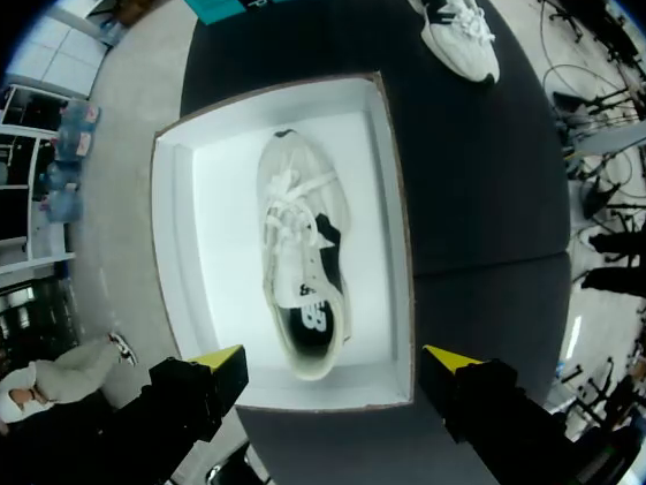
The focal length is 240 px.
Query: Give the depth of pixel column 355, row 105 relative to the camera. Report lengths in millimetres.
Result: approximately 288 millimetres
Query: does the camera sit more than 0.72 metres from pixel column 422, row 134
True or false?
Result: false
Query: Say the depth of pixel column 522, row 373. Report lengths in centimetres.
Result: approximately 30.0 centimetres
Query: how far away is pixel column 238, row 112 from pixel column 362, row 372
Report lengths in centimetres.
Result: approximately 38.6 centimetres
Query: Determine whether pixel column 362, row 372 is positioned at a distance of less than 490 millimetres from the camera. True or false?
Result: true
